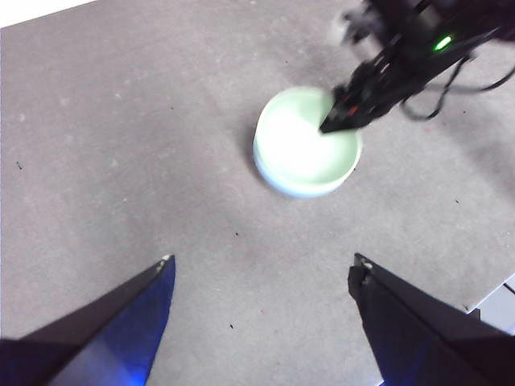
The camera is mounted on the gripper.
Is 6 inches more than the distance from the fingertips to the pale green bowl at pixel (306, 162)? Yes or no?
No
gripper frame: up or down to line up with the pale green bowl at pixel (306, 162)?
Down
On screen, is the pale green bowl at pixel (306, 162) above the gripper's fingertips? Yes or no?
Yes
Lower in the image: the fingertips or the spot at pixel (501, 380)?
The spot at pixel (501, 380)
